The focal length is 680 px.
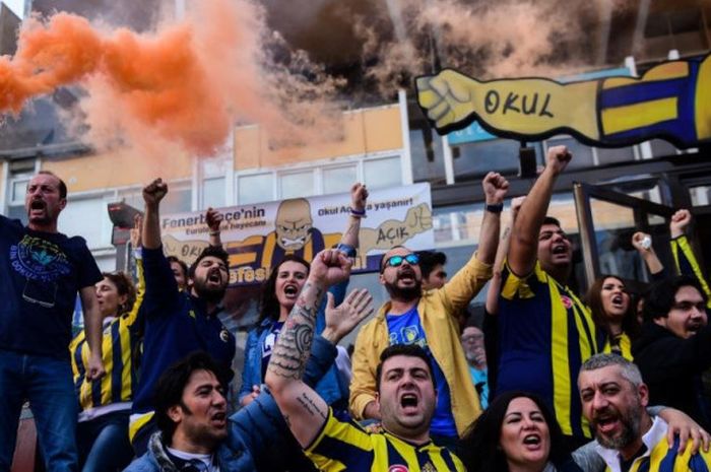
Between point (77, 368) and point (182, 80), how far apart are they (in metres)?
5.14

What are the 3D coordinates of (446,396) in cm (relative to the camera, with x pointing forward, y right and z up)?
(342, 46, -80)

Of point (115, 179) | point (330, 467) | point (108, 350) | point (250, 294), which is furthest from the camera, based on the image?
point (115, 179)

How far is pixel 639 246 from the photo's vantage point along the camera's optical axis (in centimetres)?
478

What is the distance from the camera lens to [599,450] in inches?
114

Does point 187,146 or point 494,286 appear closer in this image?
point 494,286

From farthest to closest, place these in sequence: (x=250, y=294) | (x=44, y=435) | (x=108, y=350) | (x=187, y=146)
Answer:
(x=187, y=146), (x=250, y=294), (x=108, y=350), (x=44, y=435)

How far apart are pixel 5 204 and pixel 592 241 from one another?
10.4 meters

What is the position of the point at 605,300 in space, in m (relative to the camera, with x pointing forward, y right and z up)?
(4.06, 1.49, -0.39)

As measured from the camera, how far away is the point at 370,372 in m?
3.64

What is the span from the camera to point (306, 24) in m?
10.8

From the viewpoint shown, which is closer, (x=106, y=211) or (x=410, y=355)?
(x=410, y=355)

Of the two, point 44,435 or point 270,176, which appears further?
point 270,176

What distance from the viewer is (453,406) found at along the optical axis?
3385 mm

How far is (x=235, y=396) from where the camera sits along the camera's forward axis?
5.50 m

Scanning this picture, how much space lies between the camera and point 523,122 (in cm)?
659

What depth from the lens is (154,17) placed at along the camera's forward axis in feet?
32.9

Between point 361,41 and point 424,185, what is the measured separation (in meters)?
5.19

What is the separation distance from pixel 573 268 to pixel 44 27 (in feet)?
19.7

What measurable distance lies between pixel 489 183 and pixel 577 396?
3.97 ft

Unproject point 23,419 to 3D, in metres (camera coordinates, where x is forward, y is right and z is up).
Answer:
(4.43, -2.16, -1.19)

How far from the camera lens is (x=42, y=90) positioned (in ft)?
20.5

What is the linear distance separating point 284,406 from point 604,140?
5.00 meters
